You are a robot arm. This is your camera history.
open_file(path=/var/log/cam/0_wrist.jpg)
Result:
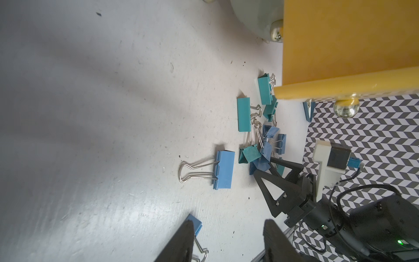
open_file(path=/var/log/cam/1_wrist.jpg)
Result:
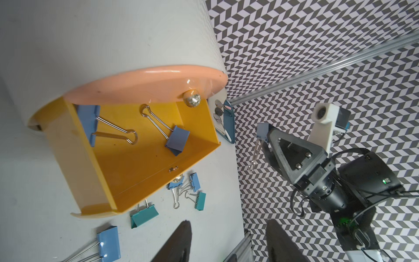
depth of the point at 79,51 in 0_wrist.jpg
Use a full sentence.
The point at 79,51 in 0_wrist.jpg is at a depth of 3.7 in.
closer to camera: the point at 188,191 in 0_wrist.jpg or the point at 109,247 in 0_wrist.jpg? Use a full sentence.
From the camera's viewpoint, the closer of the point at 188,191 in 0_wrist.jpg and the point at 109,247 in 0_wrist.jpg is the point at 109,247 in 0_wrist.jpg.
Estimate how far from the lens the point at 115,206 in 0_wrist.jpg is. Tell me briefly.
The depth of the point at 115,206 in 0_wrist.jpg is 4.8 in.
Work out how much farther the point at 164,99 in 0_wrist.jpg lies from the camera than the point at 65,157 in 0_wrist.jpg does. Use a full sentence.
The depth of the point at 164,99 in 0_wrist.jpg exceeds that of the point at 65,157 in 0_wrist.jpg by 1.9 in.
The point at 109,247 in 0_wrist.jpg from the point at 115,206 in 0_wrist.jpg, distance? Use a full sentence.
The direct distance between the point at 109,247 in 0_wrist.jpg and the point at 115,206 in 0_wrist.jpg works out to 1.2 in.
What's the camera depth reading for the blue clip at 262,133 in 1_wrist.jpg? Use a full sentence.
Seen from the camera, the blue clip at 262,133 in 1_wrist.jpg lies at a depth of 9.2 in.
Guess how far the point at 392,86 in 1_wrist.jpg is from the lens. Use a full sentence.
From where the picture was taken, the point at 392,86 in 1_wrist.jpg is about 24.0 in away.
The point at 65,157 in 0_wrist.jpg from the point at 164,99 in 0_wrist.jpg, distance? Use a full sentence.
The 3D distance between the point at 65,157 in 0_wrist.jpg and the point at 164,99 in 0_wrist.jpg comes to 3.2 in.
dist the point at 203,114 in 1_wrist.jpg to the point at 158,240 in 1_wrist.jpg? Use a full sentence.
In the real scene, the point at 203,114 in 1_wrist.jpg and the point at 158,240 in 1_wrist.jpg are separated by 11.6 in, point to point.
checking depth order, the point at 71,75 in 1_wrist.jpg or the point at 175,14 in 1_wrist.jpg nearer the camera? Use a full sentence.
Of the point at 71,75 in 1_wrist.jpg and the point at 175,14 in 1_wrist.jpg, nearest the camera position is the point at 71,75 in 1_wrist.jpg.
